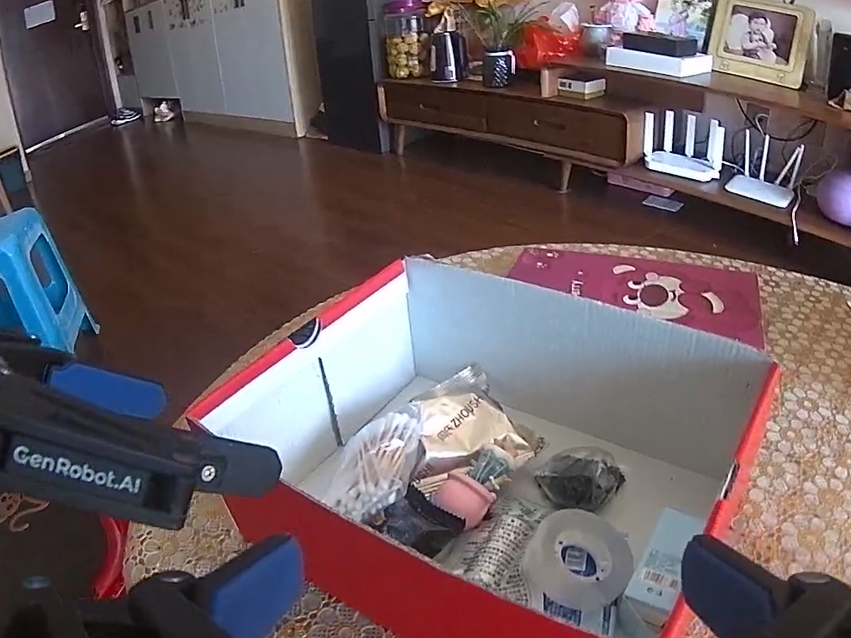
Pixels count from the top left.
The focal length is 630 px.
Can you measure the blue stool at pixel 11,270 to the tape roll at pixel 575,562?
145.7 cm
how far away is the blue stool at pixel 11,270 from the camera in this shot
111.8 cm
How wide does the hand have to open to take the tape roll at pixel 575,562?
6.2 cm
Need depth of the tape roll at pixel 575,562 from the camera.
34.9 cm
